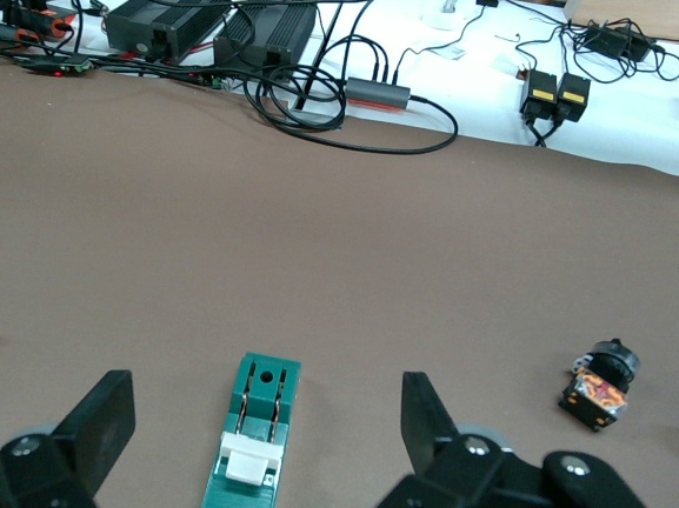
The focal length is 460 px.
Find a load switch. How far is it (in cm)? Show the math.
Pixel: (254, 438)
Edge pixels: (223, 428), (287, 441)
Span in the image = √((287 − 223)² + (441 − 428)²) = 65 px
Actual span ≈ 4.2 cm
Depth = focal length × actual span ÷ span in the image = 460 × 4.2 ÷ 65 = 29.7 cm
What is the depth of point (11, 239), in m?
0.435
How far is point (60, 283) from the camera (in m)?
0.404
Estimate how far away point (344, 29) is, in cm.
87.0
